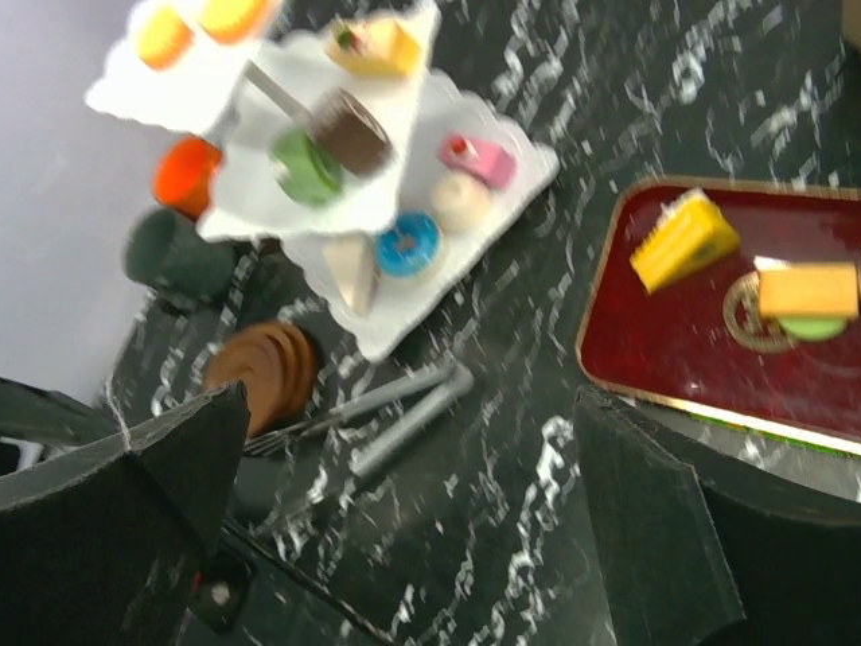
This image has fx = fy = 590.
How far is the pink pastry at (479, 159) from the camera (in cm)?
53.7
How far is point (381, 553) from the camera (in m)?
0.492
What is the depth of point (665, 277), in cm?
43.4
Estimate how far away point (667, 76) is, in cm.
49.5
